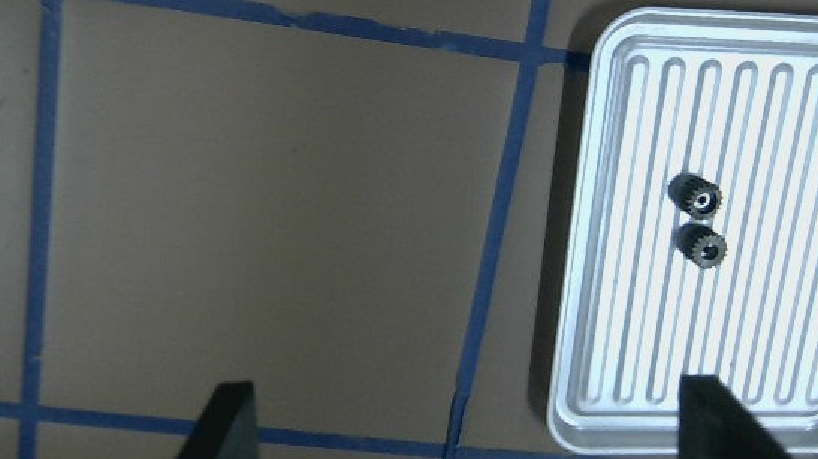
The up/down move of the end effector in its own frame that lines it up with the ribbed metal tray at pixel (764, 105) is 5.4 centimetres up.
The lateral offset of the ribbed metal tray from the gripper fingertips is 18.0 centimetres right.
